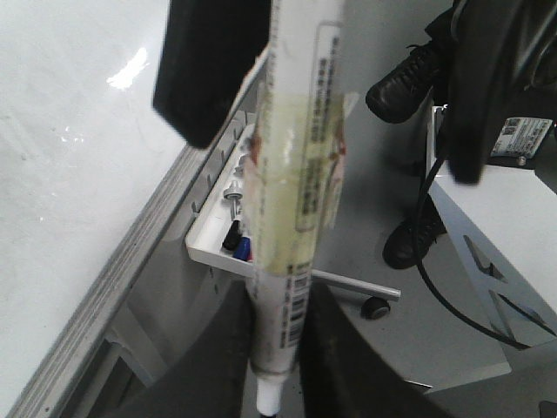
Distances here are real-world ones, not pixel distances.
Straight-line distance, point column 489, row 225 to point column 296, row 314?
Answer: approximately 38.1 centimeters
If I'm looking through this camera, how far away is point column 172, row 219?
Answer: approximately 29.6 centimeters
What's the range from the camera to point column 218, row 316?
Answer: approximately 9.1 centimeters
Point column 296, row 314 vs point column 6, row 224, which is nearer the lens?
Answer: point column 296, row 314
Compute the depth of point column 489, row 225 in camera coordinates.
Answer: approximately 42.4 centimeters
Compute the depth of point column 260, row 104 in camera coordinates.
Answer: approximately 9.3 centimeters
